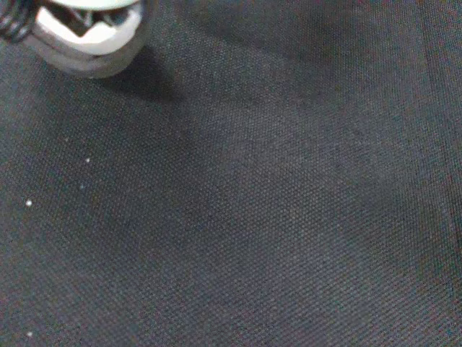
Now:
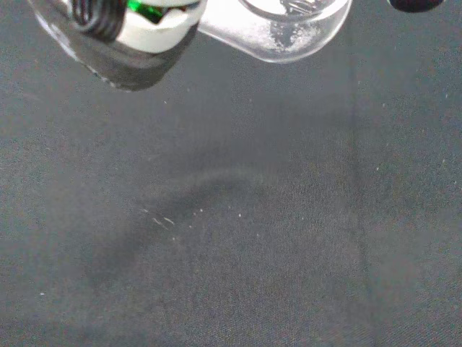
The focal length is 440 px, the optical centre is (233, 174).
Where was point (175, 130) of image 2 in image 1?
out of view
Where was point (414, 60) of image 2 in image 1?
out of view
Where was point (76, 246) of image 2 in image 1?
out of view
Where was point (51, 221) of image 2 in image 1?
out of view
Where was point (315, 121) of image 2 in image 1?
out of view
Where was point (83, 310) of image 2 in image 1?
out of view
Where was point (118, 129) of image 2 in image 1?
out of view
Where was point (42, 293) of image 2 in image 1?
out of view
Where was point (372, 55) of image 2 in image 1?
out of view
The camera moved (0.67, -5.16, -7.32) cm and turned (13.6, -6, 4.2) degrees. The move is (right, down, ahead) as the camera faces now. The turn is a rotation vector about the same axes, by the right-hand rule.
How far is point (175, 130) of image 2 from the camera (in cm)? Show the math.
Same point in image 1: out of view, so can't triangulate
Depth by eye ≈ 27.4 cm
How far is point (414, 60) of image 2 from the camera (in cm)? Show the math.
Same point in image 1: out of view, so can't triangulate
Depth by eye ≈ 32.0 cm
